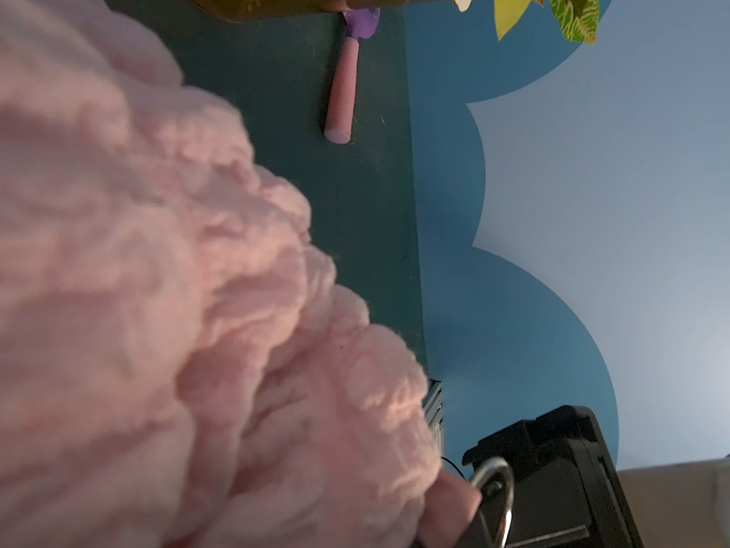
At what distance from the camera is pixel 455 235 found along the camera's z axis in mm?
650

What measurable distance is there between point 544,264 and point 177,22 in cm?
52.0

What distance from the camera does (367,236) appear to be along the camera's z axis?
1.669 ft

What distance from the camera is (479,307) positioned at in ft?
2.169

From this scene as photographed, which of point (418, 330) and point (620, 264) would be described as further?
point (418, 330)

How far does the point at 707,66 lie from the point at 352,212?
1.597 ft

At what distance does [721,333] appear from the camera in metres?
0.511

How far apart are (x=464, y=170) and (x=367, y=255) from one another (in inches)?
8.84

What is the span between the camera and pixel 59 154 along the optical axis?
0.058m

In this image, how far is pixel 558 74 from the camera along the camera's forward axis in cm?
54.0

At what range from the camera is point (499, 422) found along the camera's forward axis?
2.270ft

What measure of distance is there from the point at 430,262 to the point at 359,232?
220mm

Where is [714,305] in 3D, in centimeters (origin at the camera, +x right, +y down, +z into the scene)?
(49.9, 4.3, 50.8)

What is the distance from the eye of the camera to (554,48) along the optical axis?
53.5 centimetres

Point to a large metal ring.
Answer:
[504,476]

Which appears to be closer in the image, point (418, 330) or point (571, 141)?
point (571, 141)

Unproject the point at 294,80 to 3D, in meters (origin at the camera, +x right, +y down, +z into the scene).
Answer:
(-0.056, -0.155, 0.378)
